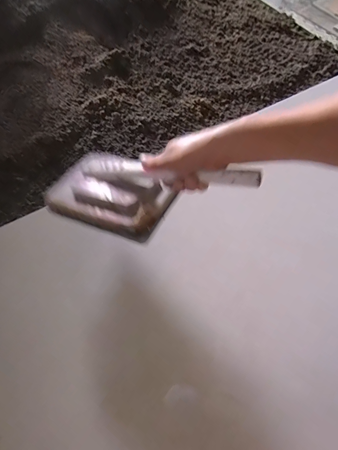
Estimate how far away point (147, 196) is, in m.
0.47
